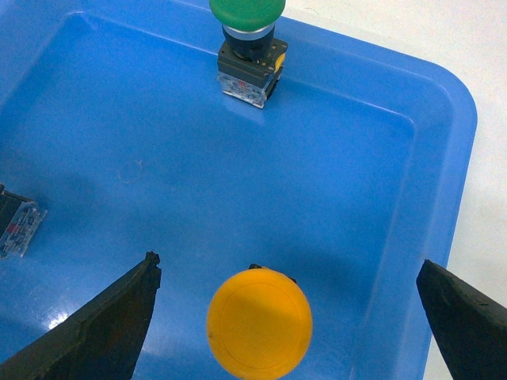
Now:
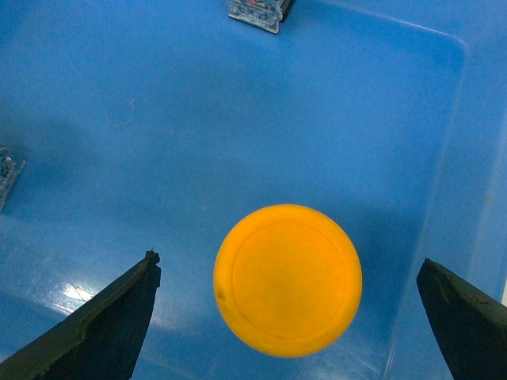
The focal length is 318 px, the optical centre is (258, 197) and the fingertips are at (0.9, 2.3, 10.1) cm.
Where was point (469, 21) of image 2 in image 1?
[416, 106]
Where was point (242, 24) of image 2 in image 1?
[234, 99]
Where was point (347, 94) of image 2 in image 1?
[317, 161]
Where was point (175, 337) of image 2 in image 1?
[170, 366]
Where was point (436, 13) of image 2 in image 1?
[392, 97]
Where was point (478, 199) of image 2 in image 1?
[417, 254]
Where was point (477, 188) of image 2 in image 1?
[417, 245]
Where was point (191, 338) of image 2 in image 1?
[183, 367]
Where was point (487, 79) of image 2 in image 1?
[430, 152]
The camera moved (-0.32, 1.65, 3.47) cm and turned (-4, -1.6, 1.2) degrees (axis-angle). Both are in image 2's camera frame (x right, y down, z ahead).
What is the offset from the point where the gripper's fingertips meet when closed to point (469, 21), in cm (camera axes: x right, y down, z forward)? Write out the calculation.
Same point in image 1: (416, 106)
Lens distortion: small
Without the rotation = (416, 106) rotated by (4, 1.6, -1.2) degrees = (429, 76)
Parallax in y = 76 − 21 = 55 px
Pixels from centre = 76 − 197 = -121 px
Depth = (focal length × move down − pixels from centre × move ahead) ÷ parallax = (318 × 1.65 − (-121) × 3.47) ÷ 55 = (524.7 − (-419.87)) ÷ 55 = 944.57 ÷ 55 = 17.2 cm
Right of the camera ≈ 11.5 cm
Down from the camera ≈ -9.7 cm
From the fingertips = (right, down, depth) − fingertips = (11.5, -9.7, 17.2) − (0.9, 2.3, 10.1) = (10.6, -12.0, 7.1) cm
Between the fingers? no
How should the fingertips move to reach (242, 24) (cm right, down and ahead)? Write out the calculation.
Same point in image 1: (234, 99)
Lens distortion: small
Without the rotation = (234, 99) rotated by (4, 1.6, -1.2) degrees = (240, 75)
Parallax in y = 75 − 24 = 51 px
Pixels from centre = 75 − 197 = -122 px
Depth = (focal length × move down − pixels from centre × move ahead) ÷ parallax = (318 × 1.65 − (-122) × 3.47) ÷ 51 = (524.7 − (-423.34)) ÷ 51 = 948.04 ÷ 51 = 18.6 cm
Right of the camera ≈ -0.9 cm
Down from the camera ≈ -10.3 cm
From the fingertips = (right, down, depth) − fingertips = (-0.9, -10.3, 18.6) − (0.9, 2.3, 10.1) = (-1.8, -12.6, 8.5) cm
Between the fingers? no
